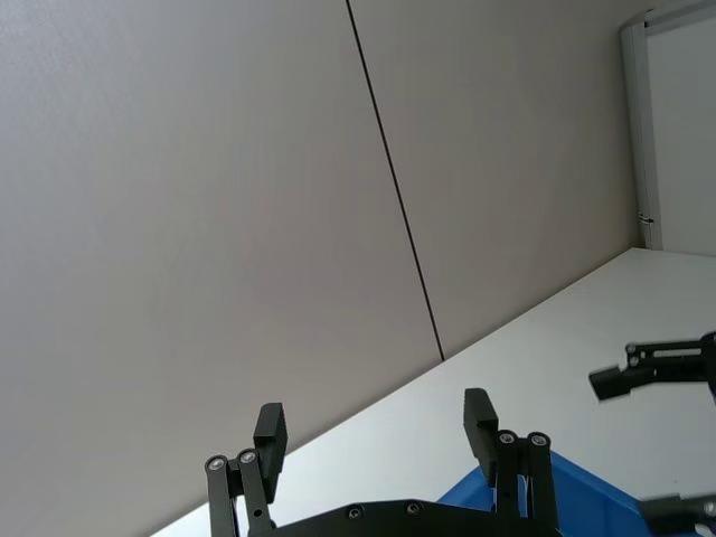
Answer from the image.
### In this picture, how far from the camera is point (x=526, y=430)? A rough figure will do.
Depth: 45 cm.

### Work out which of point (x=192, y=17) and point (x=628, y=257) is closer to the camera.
Point (x=192, y=17) is closer to the camera.

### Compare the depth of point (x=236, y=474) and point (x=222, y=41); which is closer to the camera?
That would be point (x=236, y=474).

